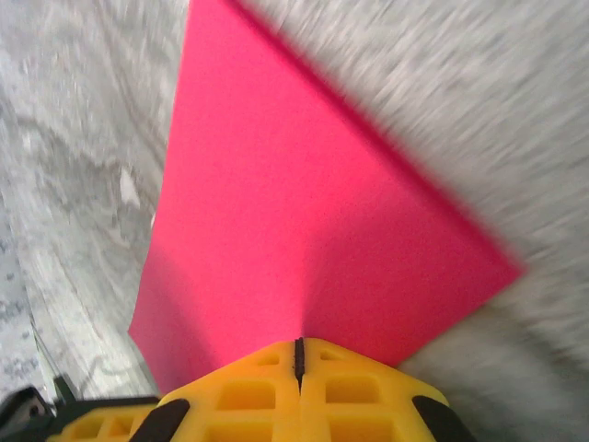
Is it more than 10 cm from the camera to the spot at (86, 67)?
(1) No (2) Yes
(2)
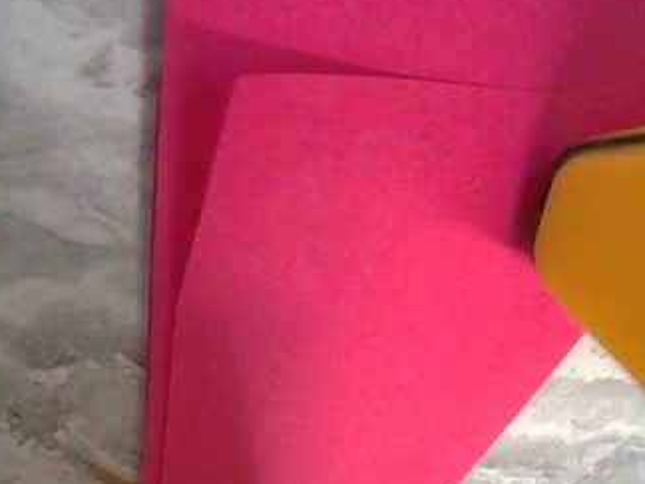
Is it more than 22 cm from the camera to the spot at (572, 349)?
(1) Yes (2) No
(2)
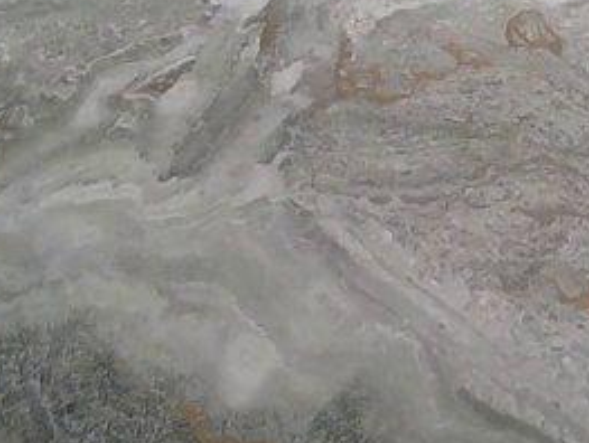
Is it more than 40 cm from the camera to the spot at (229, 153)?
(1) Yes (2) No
(2)
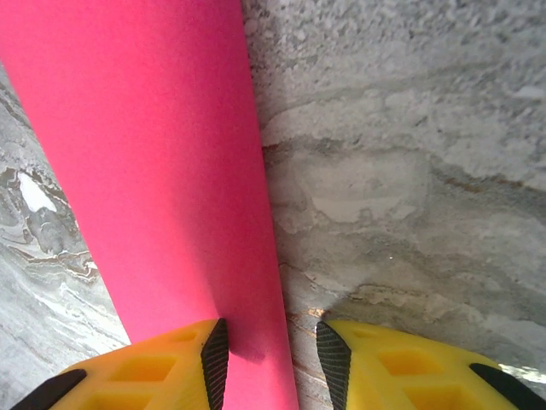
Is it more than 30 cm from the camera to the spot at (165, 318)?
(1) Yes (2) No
(2)
